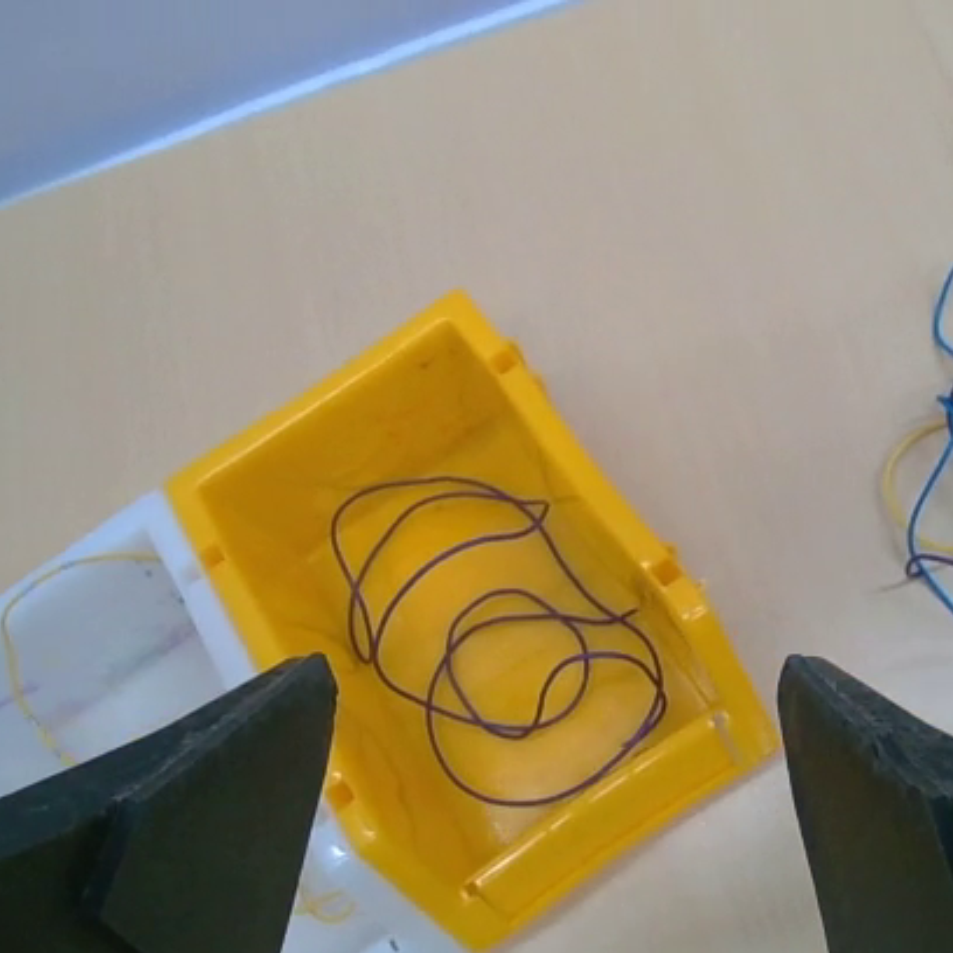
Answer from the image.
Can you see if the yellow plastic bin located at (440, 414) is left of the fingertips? yes
